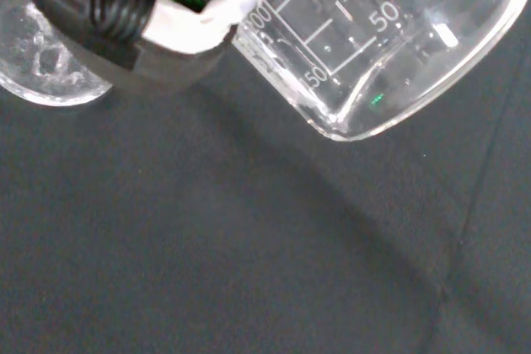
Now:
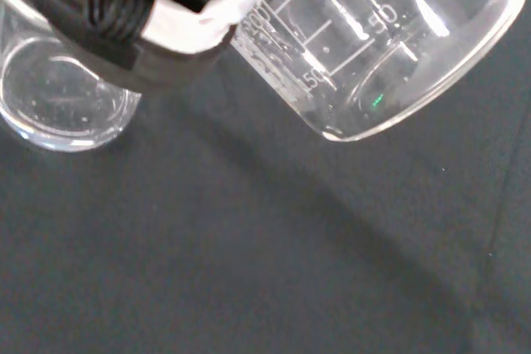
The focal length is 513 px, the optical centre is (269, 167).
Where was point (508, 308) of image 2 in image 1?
[474, 294]
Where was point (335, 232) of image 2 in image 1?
[318, 209]
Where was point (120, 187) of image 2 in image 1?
[103, 146]
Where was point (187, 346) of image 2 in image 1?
[165, 316]
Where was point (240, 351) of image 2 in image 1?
[218, 324]
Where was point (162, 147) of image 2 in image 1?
[149, 108]
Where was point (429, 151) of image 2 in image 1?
[413, 136]
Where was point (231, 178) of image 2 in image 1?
[219, 146]
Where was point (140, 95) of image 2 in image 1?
hidden
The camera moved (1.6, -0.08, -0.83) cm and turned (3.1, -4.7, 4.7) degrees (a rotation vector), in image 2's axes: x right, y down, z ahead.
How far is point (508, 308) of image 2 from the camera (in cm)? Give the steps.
Match in image 1: (474, 294)
Lens distortion: small
With the camera's turn undone = (474, 294) rotated by (-3.1, 4.7, -4.7) degrees = (540, 309)
Parallax in x = 540 − 508 = 32 px
Pixels from centre = 540 − 269 = 271 px
Depth = (focal length × move right − pixels from centre × move ahead) / parallax = (513 × 1.6 − 271 × (-0.83)) / 32 = (820.8 − (-224.93)) / 32 = 1045.73 / 32 = 32.7 cm
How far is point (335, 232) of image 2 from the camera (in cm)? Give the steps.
Match in image 1: (318, 209)
Lens distortion: small
With the camera's turn undone = (318, 209) rotated by (-3.1, 4.7, -4.7) degrees = (366, 232)
Parallax in x = 366 − 335 = 31 px
Pixels from centre = 366 − 269 = 97 px
Depth = (focal length × move right − pixels from centre × move ahead) / parallax = (513 × 1.6 − 97 × (-0.83)) / 31 = (820.8 − (-80.51)) / 31 = 901.31 / 31 = 29.1 cm
